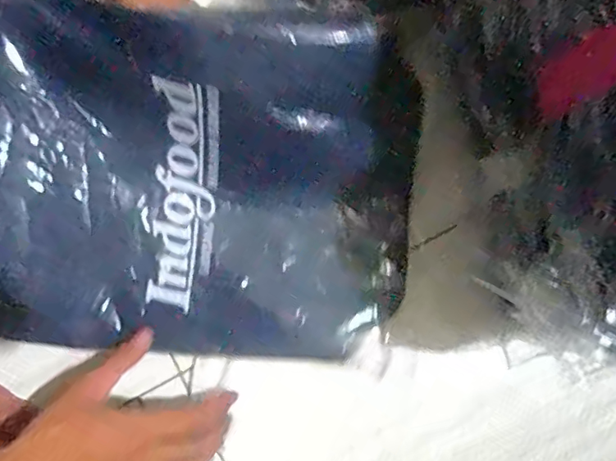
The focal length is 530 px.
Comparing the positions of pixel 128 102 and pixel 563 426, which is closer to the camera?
pixel 128 102

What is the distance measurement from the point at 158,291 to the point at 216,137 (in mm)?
149

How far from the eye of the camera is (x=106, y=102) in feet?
1.48

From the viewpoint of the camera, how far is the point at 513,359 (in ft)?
1.61

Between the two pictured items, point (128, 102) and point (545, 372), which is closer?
point (128, 102)

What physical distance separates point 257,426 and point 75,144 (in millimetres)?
305

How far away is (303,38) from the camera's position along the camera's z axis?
41.4cm

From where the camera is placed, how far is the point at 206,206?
1.595 feet

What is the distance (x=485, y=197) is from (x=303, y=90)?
0.596 feet

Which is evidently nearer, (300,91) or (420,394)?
(300,91)

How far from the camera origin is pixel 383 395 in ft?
1.64

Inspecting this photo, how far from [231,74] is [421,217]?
216mm

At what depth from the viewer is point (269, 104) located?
0.44 m

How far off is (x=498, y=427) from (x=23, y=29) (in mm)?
548

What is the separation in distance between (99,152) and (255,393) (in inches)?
10.35

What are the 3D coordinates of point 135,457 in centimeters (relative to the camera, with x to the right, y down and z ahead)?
(-13.5, 17.8, 40.8)

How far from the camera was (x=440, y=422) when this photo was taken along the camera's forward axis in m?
0.50

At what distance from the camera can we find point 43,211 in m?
0.45

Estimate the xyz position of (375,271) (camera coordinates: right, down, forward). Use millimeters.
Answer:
(61, 38, 489)

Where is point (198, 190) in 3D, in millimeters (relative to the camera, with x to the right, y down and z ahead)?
(-102, -37, 483)

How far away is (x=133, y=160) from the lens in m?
0.47
